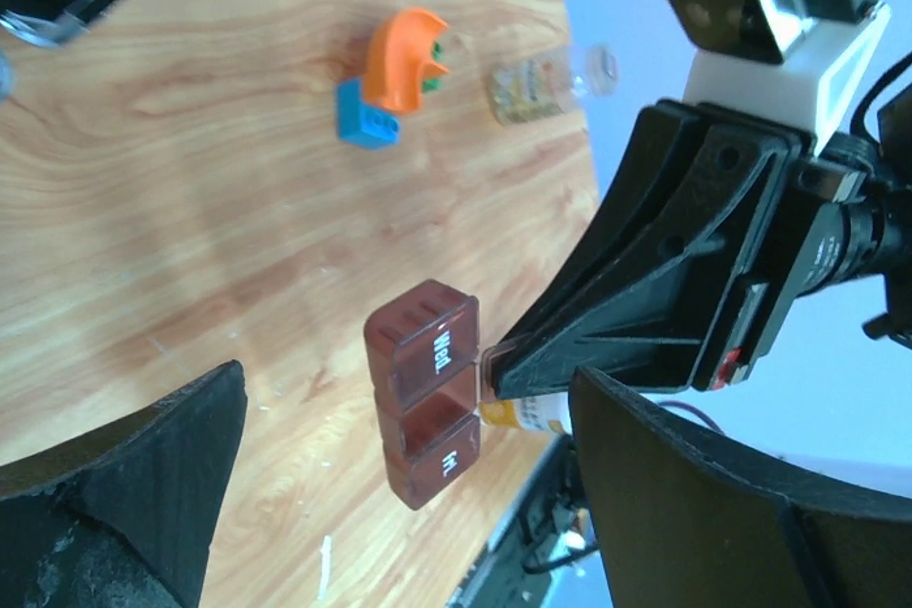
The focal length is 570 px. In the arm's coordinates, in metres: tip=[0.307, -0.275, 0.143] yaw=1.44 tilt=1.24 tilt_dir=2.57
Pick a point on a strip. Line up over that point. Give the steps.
Strip: at (425, 384)
Spot straight below the gripper: (149, 378)
Gap right in the picture: about 0.034 m
Gap up in the picture: about -0.002 m
Picture right, in the arm's axes = (cos(yaw), sin(yaw)) = (cos(1.44), sin(1.44)) = (0.130, 0.991)
Picture up, in the arm's axes = (-sin(yaw), cos(yaw)) = (-0.991, 0.130)
Move = gap right * picture right + gap up * picture up = 0.034 * (0.130, 0.991) + (-0.002) * (-0.991, 0.130) = (0.006, 0.033) m
Target = tip + move = (0.307, -0.275) + (0.006, 0.033) = (0.313, -0.242) m
Length of the move = sqrt(0.006^2 + 0.033^2) = 0.034 m
Already lined up (within 0.02 m)? 0.034 >= 0.02, so no
